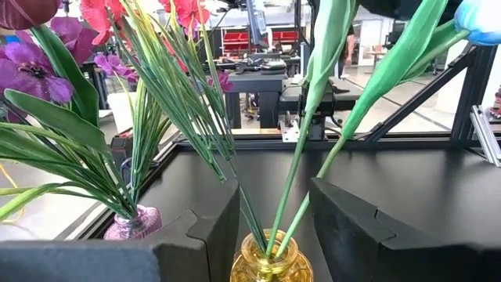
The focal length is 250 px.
In the frame, is the purple vase at x=135, y=228 to the right or to the left of the yellow vase at x=287, y=269? left
In the image, which vertical direction moves the gripper away from the yellow vase at x=287, y=269? up
As seen in this image, should the gripper go down or up to line up with the purple vase at x=135, y=228? down
Would the gripper fingertips undershoot the yellow vase at x=287, y=269 given a forward move of 120 millimeters? Return a boolean. False
